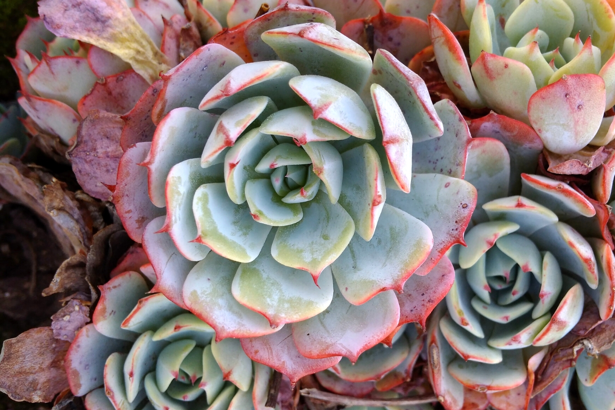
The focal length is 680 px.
Comparing how far the fleshy leaf at x=320, y=52 and the curled dry leaf at x=587, y=338 are from the camera, the nearer is the fleshy leaf.
Seen from the camera, the succulent plant at x=384, y=372 lies at a depth of 0.228 meters.
